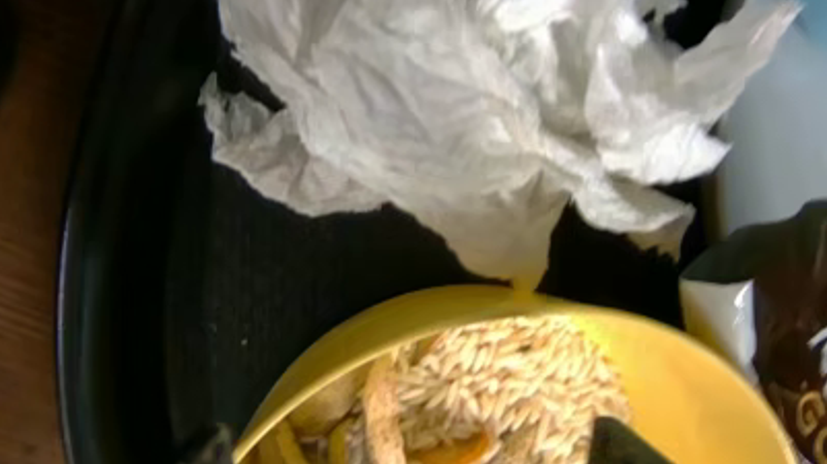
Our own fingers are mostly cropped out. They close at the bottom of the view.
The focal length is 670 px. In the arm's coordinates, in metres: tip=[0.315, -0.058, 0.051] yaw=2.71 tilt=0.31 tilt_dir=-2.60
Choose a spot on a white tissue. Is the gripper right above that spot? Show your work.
White tissue: pixel (500, 102)
Going straight down, the gripper lands at: (374, 340)
Error right in the picture ≈ 0.016 m
Error up in the picture ≈ 0.049 m
Picture right, in the arm's axes = (cos(yaw), sin(yaw)) = (cos(2.71), sin(2.71)) = (-0.908, 0.418)
Picture up, in the arm's axes = (-sin(yaw), cos(yaw)) = (-0.418, -0.908)
Move = error right × picture right + error up × picture up = 0.016 × (-0.908, 0.418) + 0.049 × (-0.418, -0.908) = (-0.035, -0.038) m
New position = tip + move = (0.315, -0.058) + (-0.035, -0.038) = (0.280, -0.096) m
Length of the move = √((-0.035)² + (-0.038)²) = 0.052 m
Lined up (within 0.02 m)? 0.052 ≥ 0.02, so no
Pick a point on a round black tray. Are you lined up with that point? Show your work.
Round black tray: pixel (205, 281)
Going straight down, the gripper lands at: (374, 340)
Error right in the picture ≈ -0.035 m
Error up in the picture ≈ 0.009 m
Picture right, in the arm's axes = (cos(yaw), sin(yaw)) = (cos(2.71), sin(2.71)) = (-0.908, 0.418)
Picture up, in the arm's axes = (-sin(yaw), cos(yaw)) = (-0.418, -0.908)
Move = error right × picture right + error up × picture up = -0.035 × (-0.908, 0.418) + 0.009 × (-0.418, -0.908) = (0.028, -0.023) m
New position = tip + move = (0.315, -0.058) + (0.028, -0.023) = (0.343, -0.081) m
Length of the move = √(0.028² + (-0.023)²) = 0.036 m
Lined up (within 0.02 m)? 0.036 ≥ 0.02, so no
